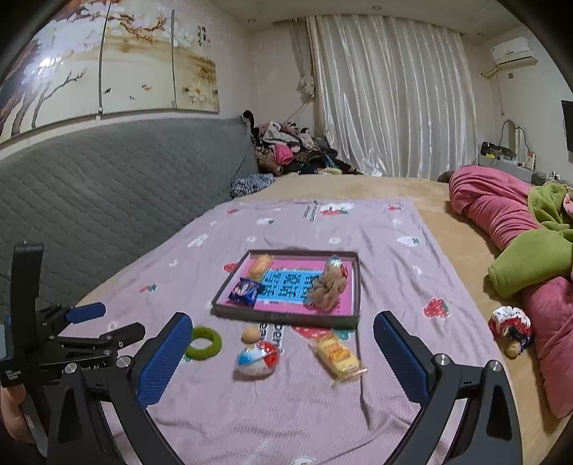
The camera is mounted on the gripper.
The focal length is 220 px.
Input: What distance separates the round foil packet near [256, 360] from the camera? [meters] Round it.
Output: ~0.3 metres.
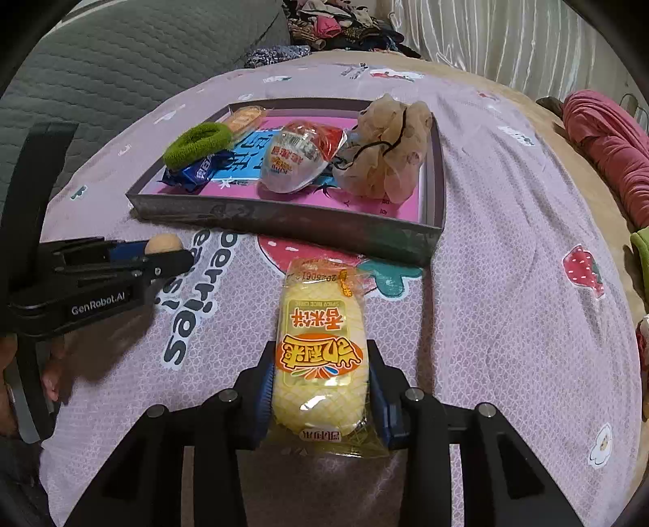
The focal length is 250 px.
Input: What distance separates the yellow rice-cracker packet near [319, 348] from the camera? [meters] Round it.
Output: ~0.1 metres.
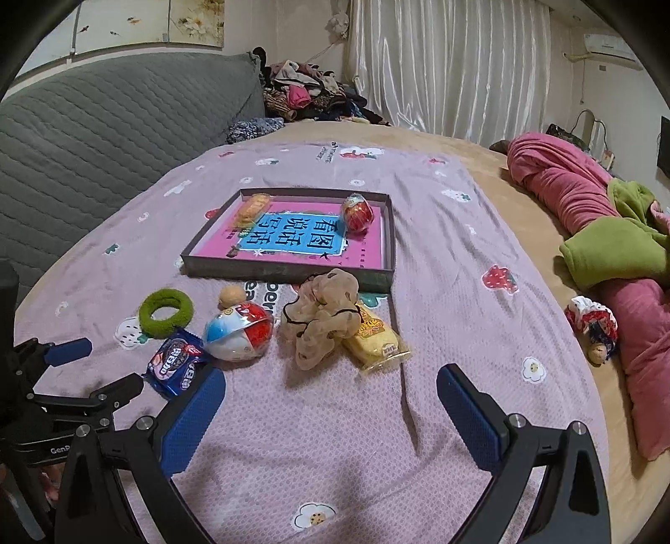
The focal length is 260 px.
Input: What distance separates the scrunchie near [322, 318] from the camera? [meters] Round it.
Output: ~0.2 metres.
